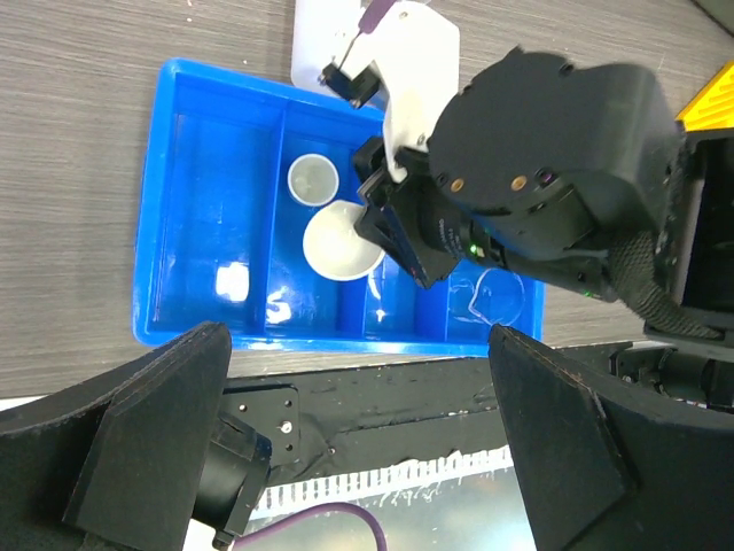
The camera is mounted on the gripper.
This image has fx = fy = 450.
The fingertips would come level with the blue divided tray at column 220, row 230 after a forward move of 204 millimeters.
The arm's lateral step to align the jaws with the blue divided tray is 124 millimeters left.
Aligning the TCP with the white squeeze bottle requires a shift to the left.
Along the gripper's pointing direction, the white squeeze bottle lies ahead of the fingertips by 333 millimeters.
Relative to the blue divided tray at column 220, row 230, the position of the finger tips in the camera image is lower.
